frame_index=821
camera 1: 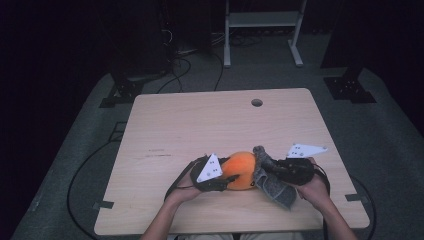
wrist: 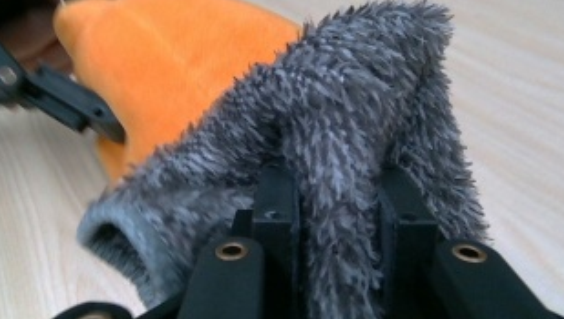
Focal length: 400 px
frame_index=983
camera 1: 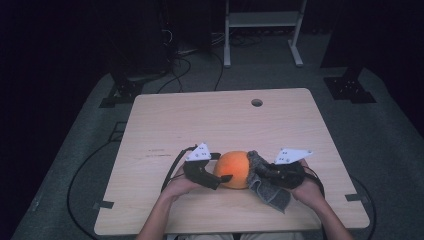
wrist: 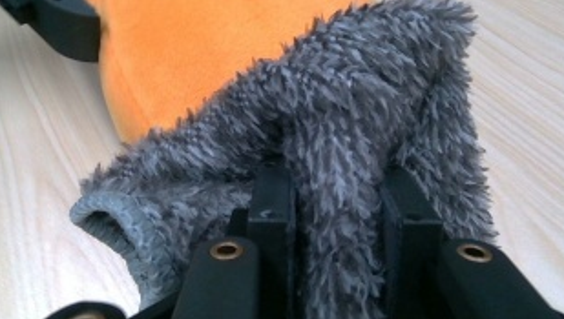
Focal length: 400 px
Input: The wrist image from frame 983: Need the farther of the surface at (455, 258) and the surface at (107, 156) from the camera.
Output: the surface at (107, 156)
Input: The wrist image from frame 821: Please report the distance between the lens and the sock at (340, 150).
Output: 8.2 centimetres
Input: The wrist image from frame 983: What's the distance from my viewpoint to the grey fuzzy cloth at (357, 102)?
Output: 8.5 centimetres
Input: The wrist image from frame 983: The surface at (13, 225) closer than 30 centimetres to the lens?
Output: yes
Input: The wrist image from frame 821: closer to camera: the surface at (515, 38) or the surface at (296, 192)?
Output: the surface at (296, 192)
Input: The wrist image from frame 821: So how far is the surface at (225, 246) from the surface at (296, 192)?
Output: 2.1 centimetres
